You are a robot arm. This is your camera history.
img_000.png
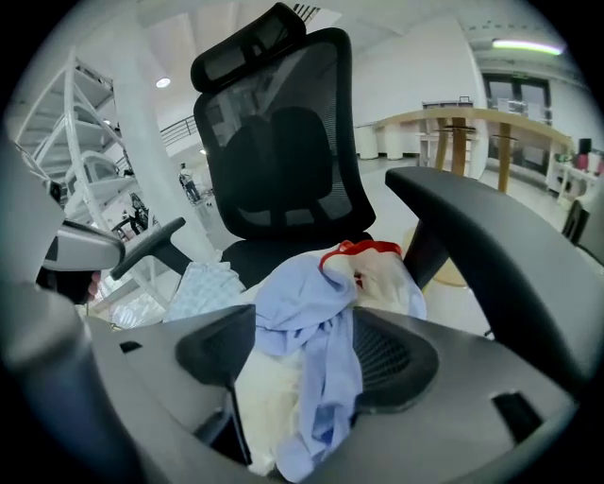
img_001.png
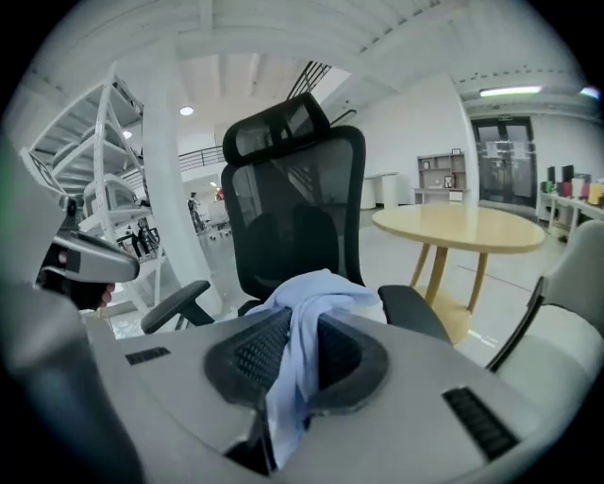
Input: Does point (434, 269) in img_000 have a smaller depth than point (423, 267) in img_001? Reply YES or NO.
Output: YES.
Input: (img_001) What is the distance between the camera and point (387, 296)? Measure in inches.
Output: 8.9in.
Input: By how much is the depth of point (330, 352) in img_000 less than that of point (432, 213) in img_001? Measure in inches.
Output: 9.8in.
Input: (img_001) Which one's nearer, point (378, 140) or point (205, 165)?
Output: Point (378, 140).
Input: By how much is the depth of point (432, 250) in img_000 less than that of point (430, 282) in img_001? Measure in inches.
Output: 9.3in.
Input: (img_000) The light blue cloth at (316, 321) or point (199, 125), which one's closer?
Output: The light blue cloth at (316, 321).
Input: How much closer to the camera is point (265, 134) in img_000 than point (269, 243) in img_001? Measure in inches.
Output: 6.3in.
